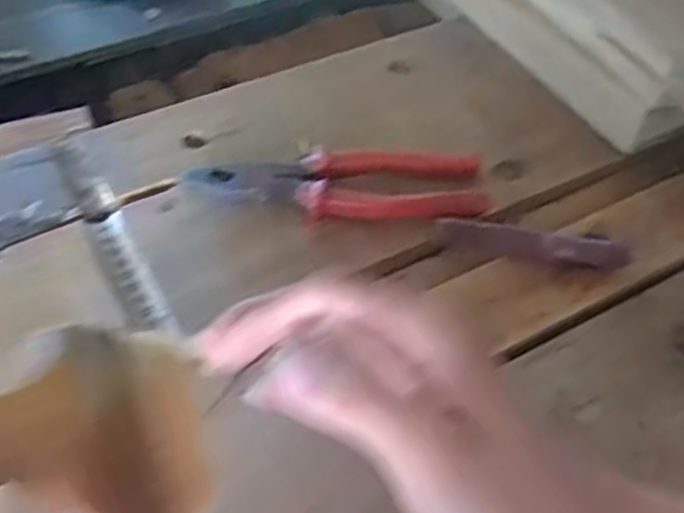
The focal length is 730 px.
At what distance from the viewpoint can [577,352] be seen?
389mm

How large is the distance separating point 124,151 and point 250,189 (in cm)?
10.0

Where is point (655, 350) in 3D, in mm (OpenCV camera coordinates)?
(168, 51, 393)

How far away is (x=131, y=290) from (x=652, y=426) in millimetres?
285

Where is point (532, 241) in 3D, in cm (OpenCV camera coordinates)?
(10.7, -0.8, 41.1)

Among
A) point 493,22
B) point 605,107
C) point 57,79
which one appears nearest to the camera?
point 605,107

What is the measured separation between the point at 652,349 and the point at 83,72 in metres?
0.570

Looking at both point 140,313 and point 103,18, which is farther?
point 103,18

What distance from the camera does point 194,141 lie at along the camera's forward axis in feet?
1.628

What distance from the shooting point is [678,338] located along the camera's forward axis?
1.312 ft

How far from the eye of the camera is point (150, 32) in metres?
0.727

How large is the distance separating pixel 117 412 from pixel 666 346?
0.967 ft

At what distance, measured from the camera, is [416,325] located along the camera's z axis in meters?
0.235

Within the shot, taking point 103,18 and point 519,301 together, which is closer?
point 519,301

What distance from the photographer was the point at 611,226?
433mm

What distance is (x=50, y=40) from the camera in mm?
712

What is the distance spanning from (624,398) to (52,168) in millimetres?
367

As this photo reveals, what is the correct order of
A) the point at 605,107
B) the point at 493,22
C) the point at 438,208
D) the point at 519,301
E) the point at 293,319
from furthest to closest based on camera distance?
the point at 493,22, the point at 605,107, the point at 438,208, the point at 519,301, the point at 293,319

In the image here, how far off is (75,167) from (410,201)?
0.715 ft

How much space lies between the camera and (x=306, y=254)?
434 mm

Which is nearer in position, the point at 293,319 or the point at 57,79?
the point at 293,319

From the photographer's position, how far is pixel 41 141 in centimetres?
49.7

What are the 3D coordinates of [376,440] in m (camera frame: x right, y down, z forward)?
(0.010, 0.054, 0.215)
